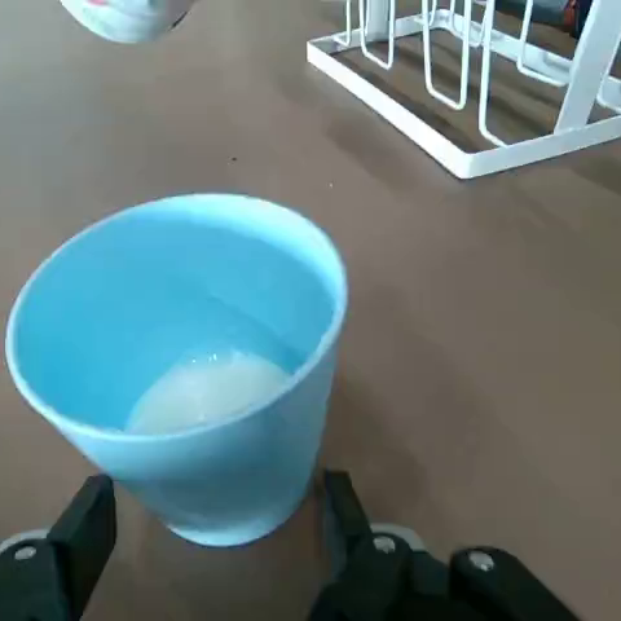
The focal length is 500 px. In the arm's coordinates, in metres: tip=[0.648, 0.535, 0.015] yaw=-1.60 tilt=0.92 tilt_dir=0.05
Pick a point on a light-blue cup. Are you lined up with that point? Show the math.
Light-blue cup: pixel (168, 278)
Spot straight below the gripper: (228, 504)
Gap right in the picture ≈ -0.010 m
Gap up in the picture ≈ 0.043 m
Picture right, in the arm's axes = (cos(yaw), sin(yaw)) = (cos(-1.60), sin(-1.60)) = (-0.029, -1.000)
Picture up, in the arm's axes = (-sin(yaw), cos(yaw)) = (1.000, -0.029)
Move = gap right * picture right + gap up * picture up = -0.010 * (-0.029, -1.000) + 0.043 * (1.000, -0.029) = (0.043, 0.009) m
Goal = tip + move = (0.648, 0.535) + (0.043, 0.009) = (0.691, 0.544) m
Length of the move = sqrt(0.043^2 + 0.009^2) = 0.044 m
Lined up (within 0.02 m)? 0.044 >= 0.02, so no
